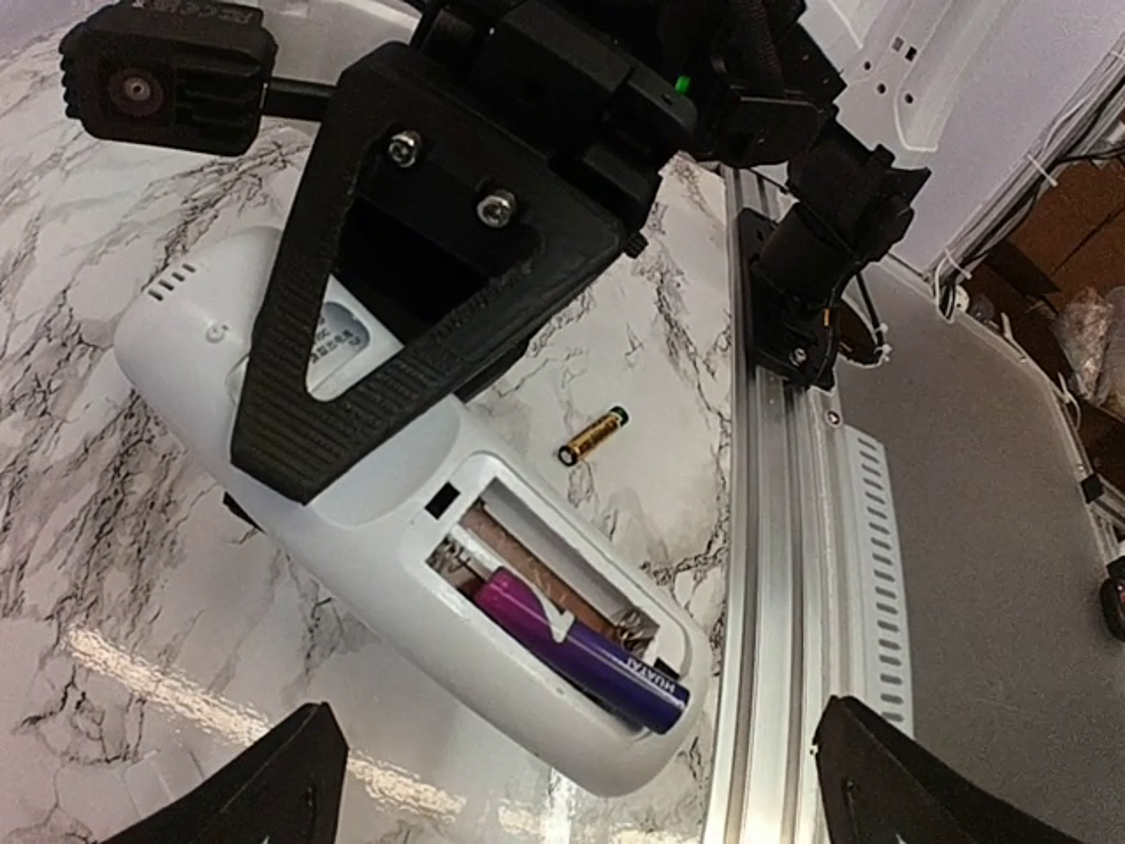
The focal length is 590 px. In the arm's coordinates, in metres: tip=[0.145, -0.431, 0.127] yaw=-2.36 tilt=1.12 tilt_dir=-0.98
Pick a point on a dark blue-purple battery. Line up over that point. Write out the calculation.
Dark blue-purple battery: pixel (575, 653)
Going straight down, the gripper lands at: (563, 748)
Offset right in the picture ≈ -0.002 m
Offset up in the picture ≈ 0.015 m
Picture right, in the arm's axes = (cos(yaw), sin(yaw)) = (cos(-2.36), sin(-2.36)) = (-0.710, -0.704)
Picture up, in the arm's axes = (-sin(yaw), cos(yaw)) = (0.704, -0.710)
Move = offset right × picture right + offset up × picture up = -0.002 × (-0.710, -0.704) + 0.015 × (0.704, -0.710) = (0.012, -0.009) m
Goal = tip + move = (0.145, -0.431) + (0.012, -0.009) = (0.157, -0.440) m
Length of the move = √(0.012² + (-0.009)²) = 0.015 m
Lined up before the move (within 0.02 m)? 0.015 < 0.02, so yes
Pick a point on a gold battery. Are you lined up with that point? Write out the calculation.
Gold battery: pixel (595, 435)
Going straight down, the gripper lands at: (563, 748)
Offset right in the picture ≈ 0.048 m
Offset up in the picture ≈ 0.154 m
Picture right, in the arm's axes = (cos(yaw), sin(yaw)) = (cos(-2.36), sin(-2.36)) = (-0.710, -0.704)
Picture up, in the arm's axes = (-sin(yaw), cos(yaw)) = (0.704, -0.710)
Move = offset right × picture right + offset up × picture up = 0.048 × (-0.710, -0.704) + 0.154 × (0.704, -0.710) = (0.074, -0.143) m
Goal = tip + move = (0.145, -0.431) + (0.074, -0.143) = (0.219, -0.574) m
Length of the move = √(0.074² + (-0.143)²) = 0.161 m
Lined up (within 0.02 m)? 0.161 ≥ 0.02, so no
